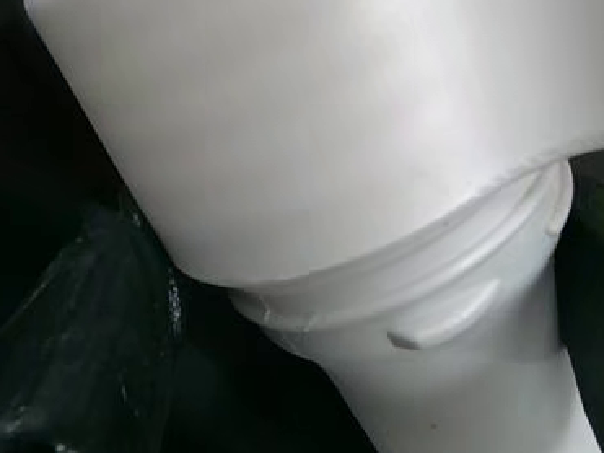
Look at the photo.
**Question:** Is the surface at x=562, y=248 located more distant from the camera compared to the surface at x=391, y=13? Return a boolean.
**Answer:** true

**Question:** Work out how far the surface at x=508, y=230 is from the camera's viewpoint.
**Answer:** I'd estimate 6.8 cm.

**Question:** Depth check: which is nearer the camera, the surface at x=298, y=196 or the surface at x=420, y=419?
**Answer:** I'd say the surface at x=298, y=196.

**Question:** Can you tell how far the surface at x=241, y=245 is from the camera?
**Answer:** Roughly 6.8 cm from the viewpoint.

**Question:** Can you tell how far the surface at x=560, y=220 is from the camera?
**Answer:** The surface at x=560, y=220 sits about 7.5 cm away.

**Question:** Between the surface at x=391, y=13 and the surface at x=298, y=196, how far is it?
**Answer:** ~1.9 cm

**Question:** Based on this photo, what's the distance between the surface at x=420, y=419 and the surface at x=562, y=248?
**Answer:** That's roughly 2.8 cm.

